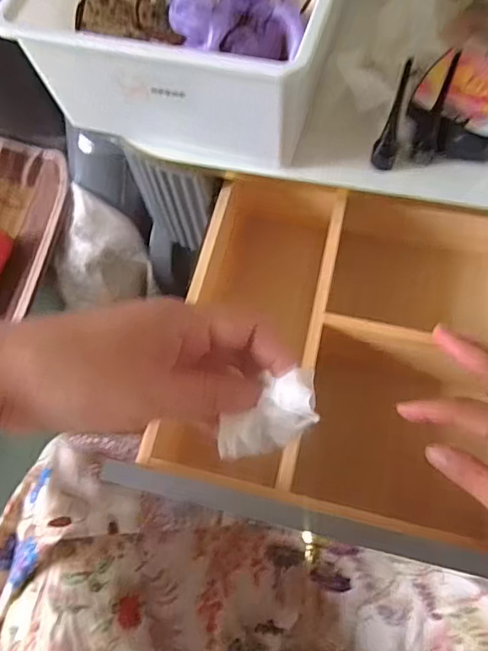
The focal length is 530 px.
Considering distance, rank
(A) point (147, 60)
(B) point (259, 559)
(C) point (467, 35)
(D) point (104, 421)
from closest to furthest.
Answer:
1. (D) point (104, 421)
2. (A) point (147, 60)
3. (C) point (467, 35)
4. (B) point (259, 559)

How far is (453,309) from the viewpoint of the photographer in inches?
19.11

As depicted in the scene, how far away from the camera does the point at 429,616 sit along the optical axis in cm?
48.9

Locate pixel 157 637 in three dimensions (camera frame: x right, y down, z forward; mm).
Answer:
(-70, 250, 439)

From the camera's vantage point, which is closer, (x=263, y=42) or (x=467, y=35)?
(x=263, y=42)

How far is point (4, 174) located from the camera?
24.14 inches

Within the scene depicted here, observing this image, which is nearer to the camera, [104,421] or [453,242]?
[104,421]

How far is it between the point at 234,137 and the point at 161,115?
0.055m

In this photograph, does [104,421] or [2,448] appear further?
[2,448]

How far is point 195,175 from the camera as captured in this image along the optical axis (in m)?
0.430

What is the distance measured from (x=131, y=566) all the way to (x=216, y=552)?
0.096 m

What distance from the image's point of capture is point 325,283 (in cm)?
39.8

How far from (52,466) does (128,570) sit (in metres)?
0.114

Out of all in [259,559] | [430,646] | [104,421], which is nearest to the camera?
[104,421]

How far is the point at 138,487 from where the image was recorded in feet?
1.617

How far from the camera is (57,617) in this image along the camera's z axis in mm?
426

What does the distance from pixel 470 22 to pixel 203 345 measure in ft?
1.249

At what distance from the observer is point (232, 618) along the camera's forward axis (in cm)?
49.3

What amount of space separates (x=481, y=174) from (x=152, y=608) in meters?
0.433

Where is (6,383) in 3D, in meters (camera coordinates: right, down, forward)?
(-0.095, 0.023, 0.213)

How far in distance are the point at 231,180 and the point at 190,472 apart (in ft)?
0.783

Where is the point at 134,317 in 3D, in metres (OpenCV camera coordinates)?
(-0.047, -0.004, 0.227)

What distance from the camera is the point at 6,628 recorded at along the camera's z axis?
440 mm
